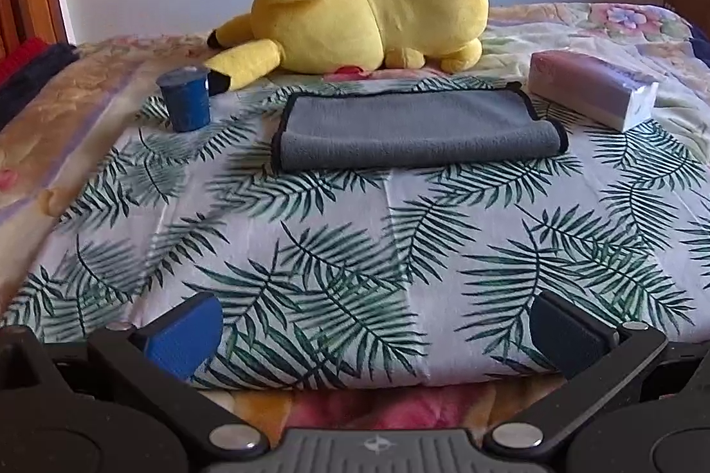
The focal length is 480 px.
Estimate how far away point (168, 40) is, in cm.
93.1
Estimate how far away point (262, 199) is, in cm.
40.5
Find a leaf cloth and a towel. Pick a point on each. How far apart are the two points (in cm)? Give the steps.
Leaf cloth: pixel (311, 249), depth ≈ 35.9 cm
Towel: pixel (417, 131), depth ≈ 49.4 cm
Offset in the image plane ≈ 13.8 cm
Depth offset = 49.4 - 35.9 = 13.5 cm
Total distance = sqrt(offset in the image plane^2 + depth offset^2) = sqrt(13.8^2 + 13.5^2) = 19.3 cm
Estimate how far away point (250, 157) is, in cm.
48.2
